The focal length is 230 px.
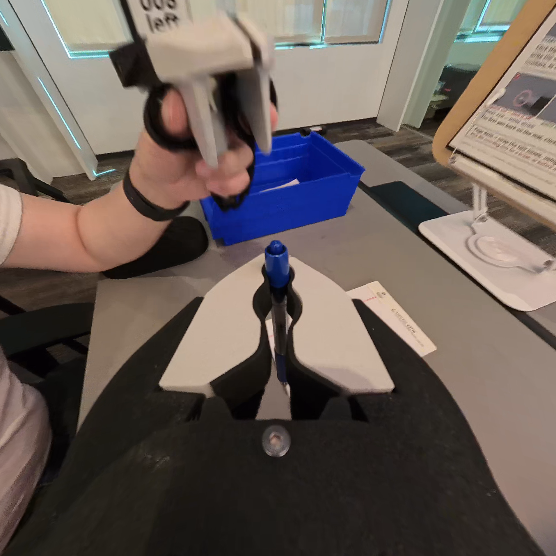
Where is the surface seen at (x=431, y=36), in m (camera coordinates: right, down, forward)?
(1.519, -2.393, 2.324)

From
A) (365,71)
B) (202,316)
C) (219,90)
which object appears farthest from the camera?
(365,71)

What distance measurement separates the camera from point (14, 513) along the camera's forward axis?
0.28 metres

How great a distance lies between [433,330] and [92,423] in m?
0.38

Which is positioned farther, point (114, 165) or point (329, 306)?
point (114, 165)

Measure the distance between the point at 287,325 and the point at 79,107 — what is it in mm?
2956

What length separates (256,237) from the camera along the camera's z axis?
45.6 centimetres

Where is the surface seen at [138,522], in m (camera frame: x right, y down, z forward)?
(-0.023, 0.040, 0.038)

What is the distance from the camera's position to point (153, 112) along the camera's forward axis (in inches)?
5.32

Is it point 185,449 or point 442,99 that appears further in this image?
point 442,99

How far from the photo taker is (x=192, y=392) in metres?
0.06

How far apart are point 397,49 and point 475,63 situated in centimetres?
137.7

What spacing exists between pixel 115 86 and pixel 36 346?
2569mm

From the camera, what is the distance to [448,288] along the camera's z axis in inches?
14.85

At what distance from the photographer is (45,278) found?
1358 mm

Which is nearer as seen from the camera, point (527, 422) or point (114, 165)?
point (527, 422)

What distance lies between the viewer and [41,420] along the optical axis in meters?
0.33

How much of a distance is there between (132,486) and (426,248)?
508 mm

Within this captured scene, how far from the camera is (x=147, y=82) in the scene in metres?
0.13

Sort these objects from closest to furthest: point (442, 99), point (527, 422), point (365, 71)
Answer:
point (527, 422), point (365, 71), point (442, 99)

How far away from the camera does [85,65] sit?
1875 millimetres

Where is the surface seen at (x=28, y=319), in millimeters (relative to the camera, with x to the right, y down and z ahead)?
(-483, 82, 454)

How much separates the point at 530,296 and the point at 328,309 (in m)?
0.46
